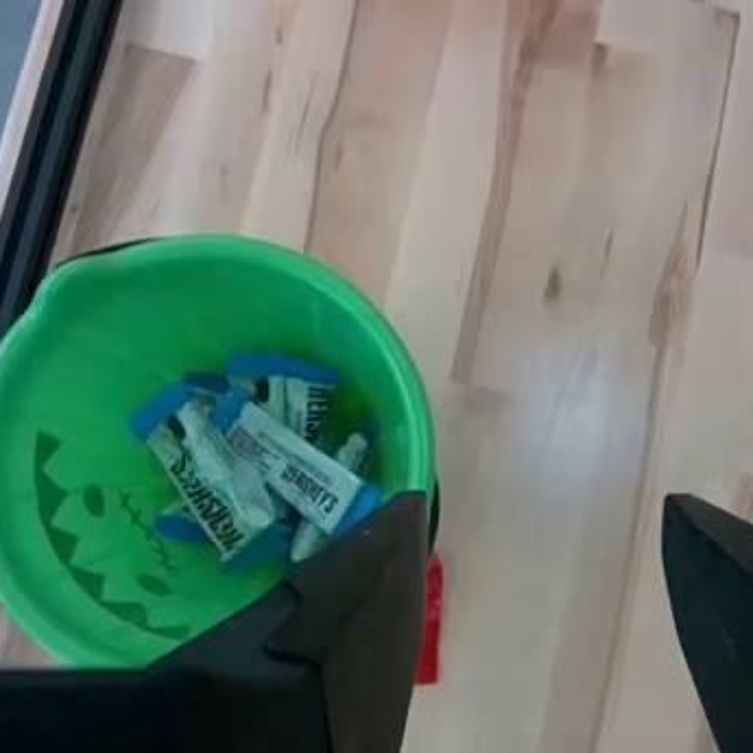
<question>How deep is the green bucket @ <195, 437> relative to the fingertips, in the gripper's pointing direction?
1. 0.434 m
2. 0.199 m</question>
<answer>2.</answer>
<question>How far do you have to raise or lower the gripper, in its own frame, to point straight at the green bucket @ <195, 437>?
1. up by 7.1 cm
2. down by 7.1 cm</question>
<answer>2.</answer>
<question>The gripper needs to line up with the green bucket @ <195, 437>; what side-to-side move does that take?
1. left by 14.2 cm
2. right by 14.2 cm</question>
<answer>1.</answer>
